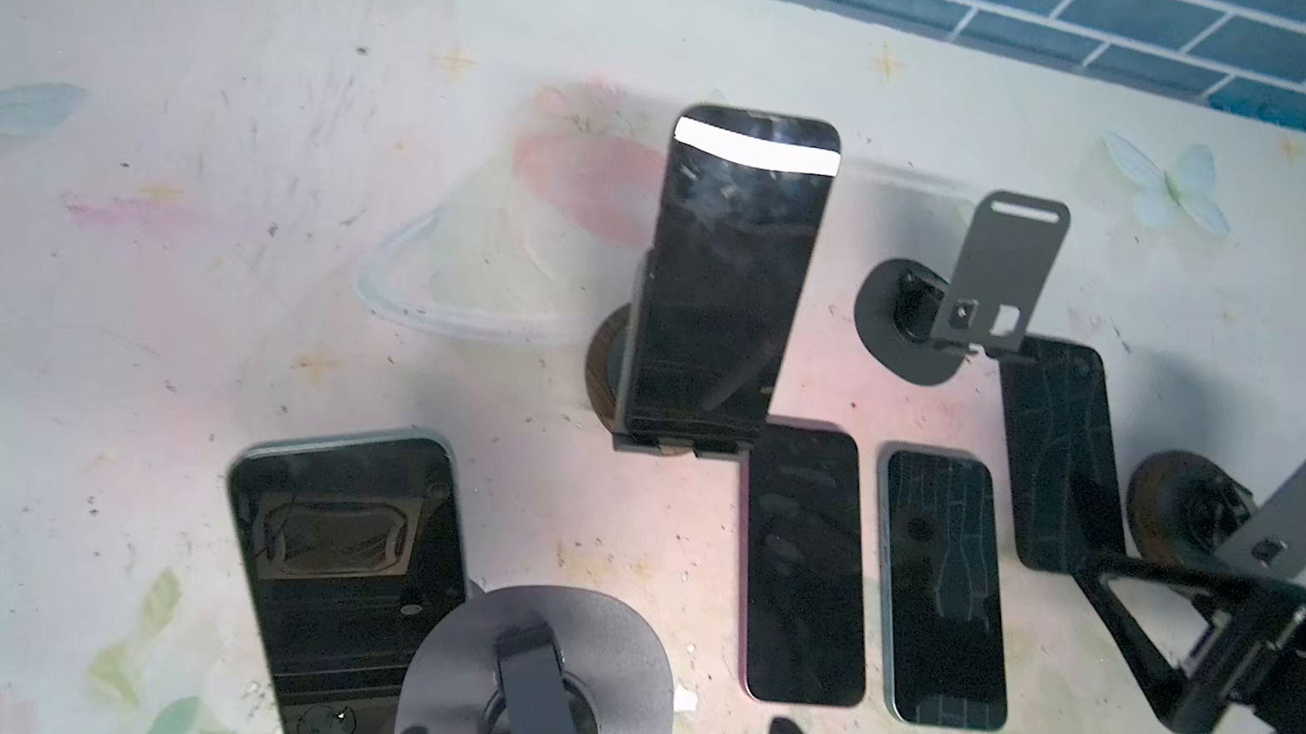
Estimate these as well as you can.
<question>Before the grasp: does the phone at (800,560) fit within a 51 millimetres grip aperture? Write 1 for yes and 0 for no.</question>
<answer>0</answer>
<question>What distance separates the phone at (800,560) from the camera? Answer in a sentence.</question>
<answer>The camera is 326 millimetres from the phone at (800,560).</answer>
